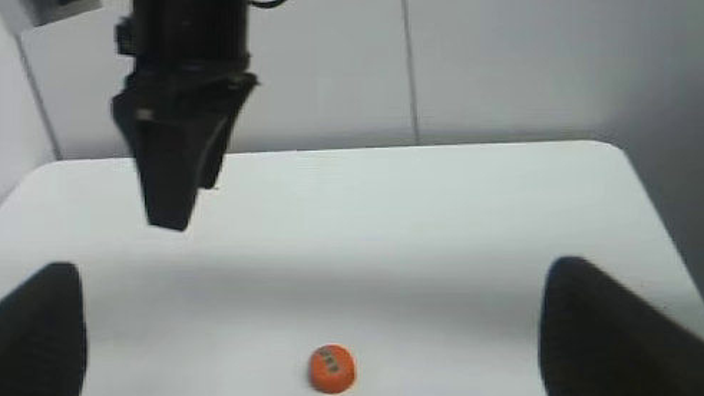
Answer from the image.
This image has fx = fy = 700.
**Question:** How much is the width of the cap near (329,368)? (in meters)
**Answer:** Somewhere near 0.031 meters.

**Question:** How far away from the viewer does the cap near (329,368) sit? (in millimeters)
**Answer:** The cap near (329,368) sits about 461 millimeters away.

